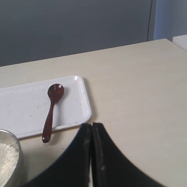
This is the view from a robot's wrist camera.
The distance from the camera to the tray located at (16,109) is 0.456 meters.
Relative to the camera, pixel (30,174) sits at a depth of 0.317 meters.
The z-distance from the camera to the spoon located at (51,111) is 0.412 meters.
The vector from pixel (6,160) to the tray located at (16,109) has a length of 0.183 meters.
